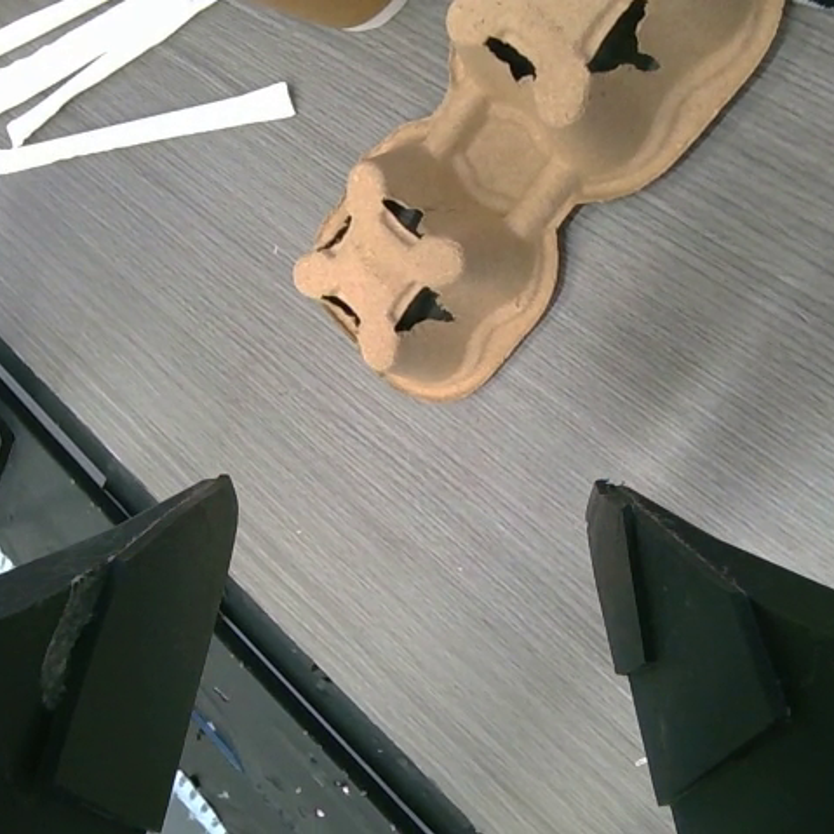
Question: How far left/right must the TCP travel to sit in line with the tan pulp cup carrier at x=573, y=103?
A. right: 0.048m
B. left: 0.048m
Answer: A. right: 0.048m

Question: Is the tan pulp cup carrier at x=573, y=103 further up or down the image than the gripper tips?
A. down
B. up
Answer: B. up

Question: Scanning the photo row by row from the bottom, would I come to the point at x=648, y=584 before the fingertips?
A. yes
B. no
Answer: A. yes

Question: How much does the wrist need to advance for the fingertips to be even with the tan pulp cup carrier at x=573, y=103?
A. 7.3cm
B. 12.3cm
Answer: B. 12.3cm

